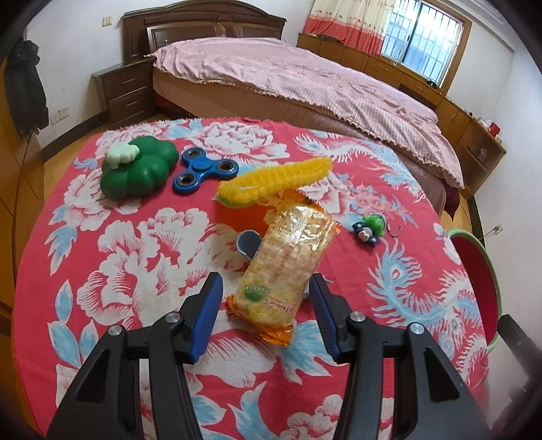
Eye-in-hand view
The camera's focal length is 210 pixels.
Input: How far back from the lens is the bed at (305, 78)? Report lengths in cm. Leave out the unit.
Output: 75.1
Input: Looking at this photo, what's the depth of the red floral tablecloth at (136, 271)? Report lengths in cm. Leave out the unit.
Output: 13.7
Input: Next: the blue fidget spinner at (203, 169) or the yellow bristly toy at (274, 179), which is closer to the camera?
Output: yellow bristly toy
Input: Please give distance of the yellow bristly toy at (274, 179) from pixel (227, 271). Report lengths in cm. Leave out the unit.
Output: 7.5
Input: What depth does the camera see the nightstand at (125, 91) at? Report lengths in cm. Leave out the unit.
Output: 97.6
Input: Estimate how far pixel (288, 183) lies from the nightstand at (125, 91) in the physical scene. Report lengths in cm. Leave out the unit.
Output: 159.4
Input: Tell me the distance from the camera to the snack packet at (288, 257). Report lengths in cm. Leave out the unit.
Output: 12.8
